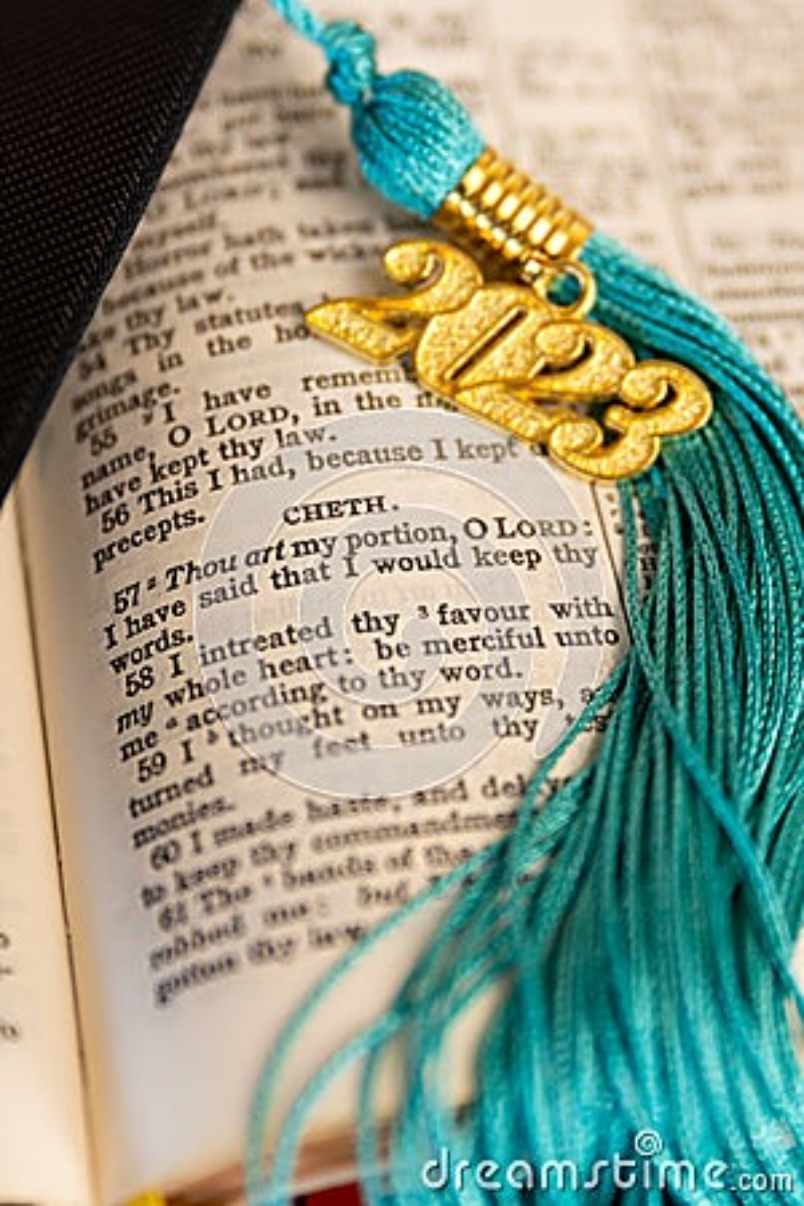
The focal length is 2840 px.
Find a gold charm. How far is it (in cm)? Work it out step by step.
Pixel: (521, 357)
Endpoints: (322, 304), (698, 427)
Size in pixels = √((698 - 322)² + (427 - 304)²) = 396 px
Real size ≈ 3.0 cm
Depth = focal length × real size / size in pixels = 2840 × 3.0 / 396 = 21.5 cm
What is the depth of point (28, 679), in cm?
21.4
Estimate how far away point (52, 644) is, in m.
0.21
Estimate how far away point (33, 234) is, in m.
0.21
